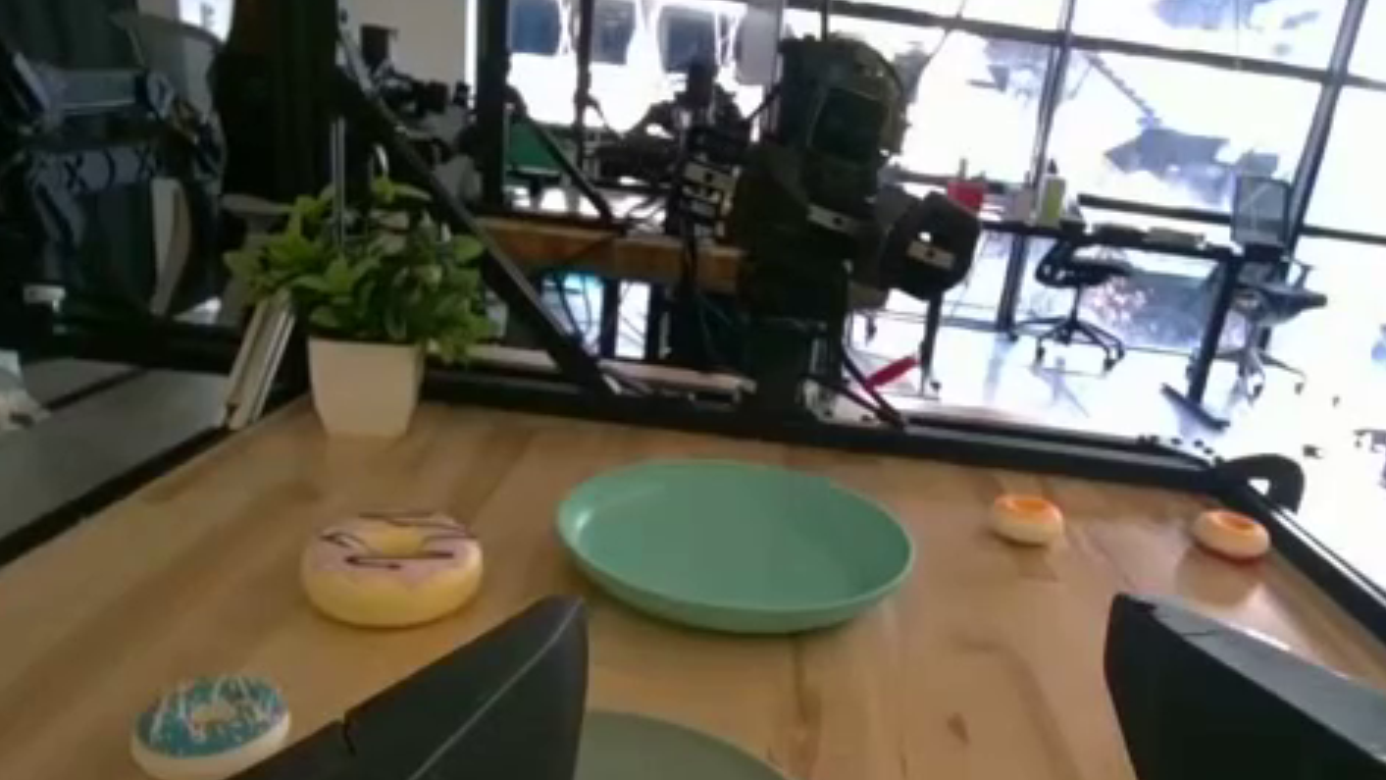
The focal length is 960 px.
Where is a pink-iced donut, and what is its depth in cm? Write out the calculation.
Pixel: (392, 563)
Endpoints: (301, 569), (481, 569)
Apparent size = 481 − 301 = 180 px
Actual size ≈ 7.8 cm
Depth = focal length × actual size ÷ apparent size = 960 × 7.8 ÷ 180 = 41.6 cm
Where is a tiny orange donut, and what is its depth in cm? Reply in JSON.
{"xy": [1231, 534], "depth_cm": 64.7}
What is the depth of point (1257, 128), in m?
4.131
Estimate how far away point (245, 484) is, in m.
0.560
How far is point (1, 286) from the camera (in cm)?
72.6
